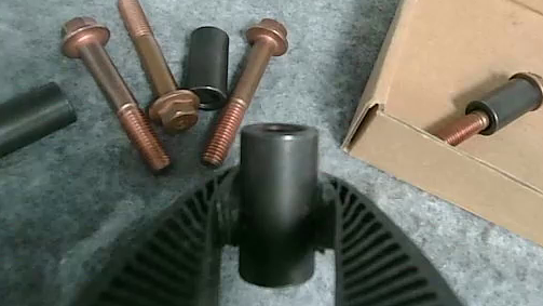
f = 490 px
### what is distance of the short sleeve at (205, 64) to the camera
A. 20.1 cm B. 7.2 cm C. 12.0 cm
A

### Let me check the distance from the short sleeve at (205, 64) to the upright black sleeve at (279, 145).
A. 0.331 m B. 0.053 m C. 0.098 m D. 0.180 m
C

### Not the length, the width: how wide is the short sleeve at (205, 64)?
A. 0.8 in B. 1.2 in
A

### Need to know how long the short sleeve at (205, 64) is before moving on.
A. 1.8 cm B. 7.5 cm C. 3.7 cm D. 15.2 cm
C

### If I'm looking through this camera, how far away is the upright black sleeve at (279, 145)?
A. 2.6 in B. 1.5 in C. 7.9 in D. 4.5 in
D

